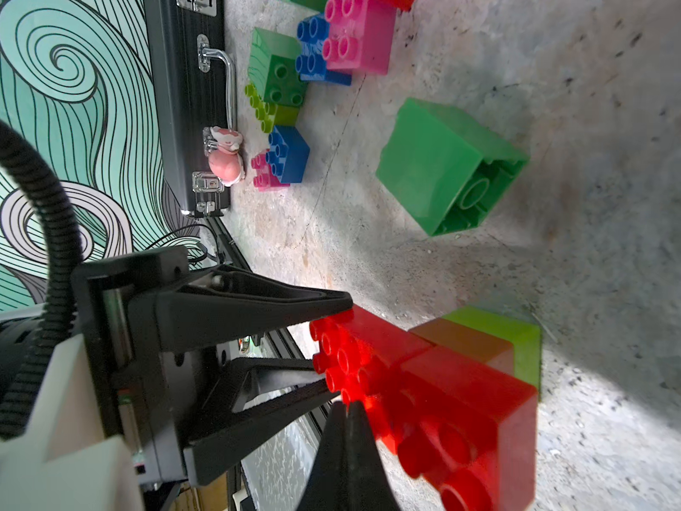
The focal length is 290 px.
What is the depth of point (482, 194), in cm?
10.5
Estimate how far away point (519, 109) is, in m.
0.105
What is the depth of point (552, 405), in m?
0.108
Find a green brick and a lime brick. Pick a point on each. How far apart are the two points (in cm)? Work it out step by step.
Green brick: at (448, 167), depth ≈ 9.5 cm
Lime brick: at (519, 332), depth ≈ 10.6 cm
Offset in the image plane ≈ 6.2 cm
Depth offset = 10.6 - 9.5 = 1.1 cm
Total distance = √(offset in the image plane² + depth offset²) = √(6.2² + 1.1²) = 6.3 cm
